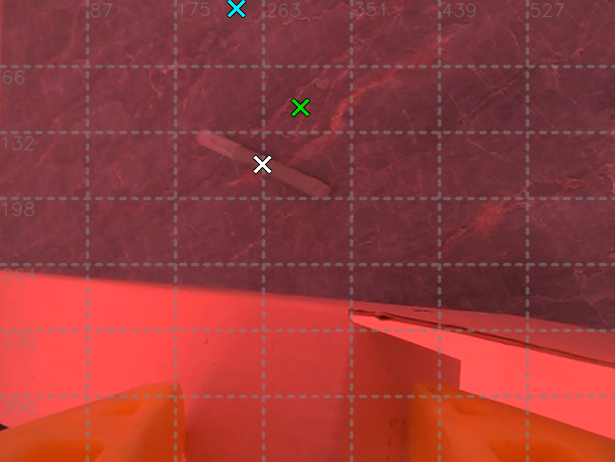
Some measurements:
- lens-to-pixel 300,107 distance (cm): 34.2
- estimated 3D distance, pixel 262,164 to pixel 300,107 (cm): 4.7
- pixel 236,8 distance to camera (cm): 37.4
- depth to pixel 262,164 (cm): 34.8
